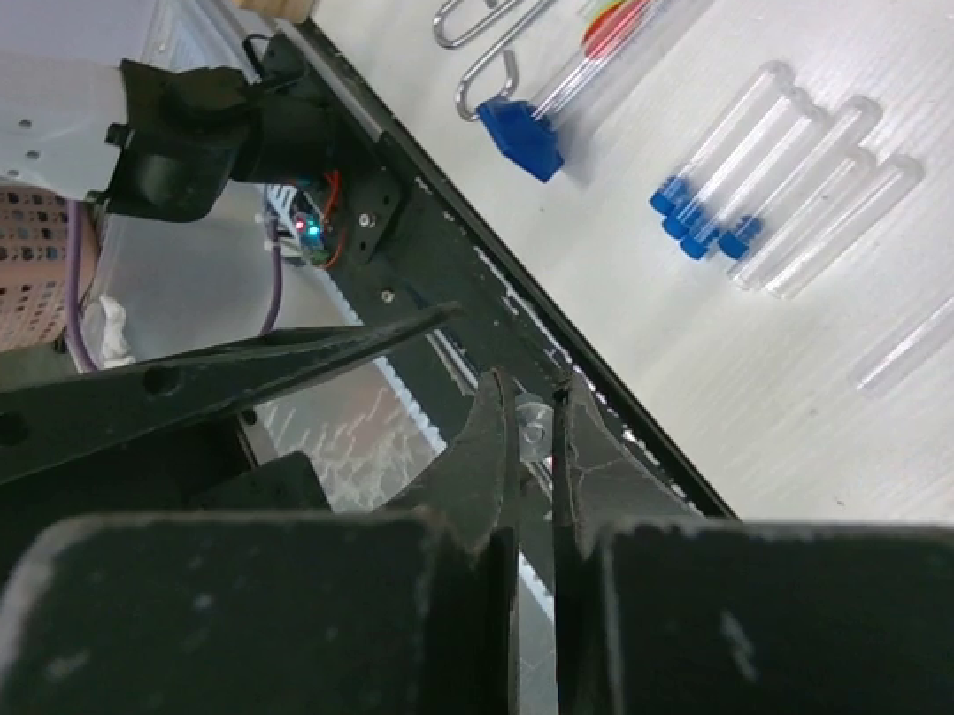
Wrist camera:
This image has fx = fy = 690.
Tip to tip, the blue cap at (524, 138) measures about 48 millimeters.
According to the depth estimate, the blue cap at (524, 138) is 344 millimeters from the camera.
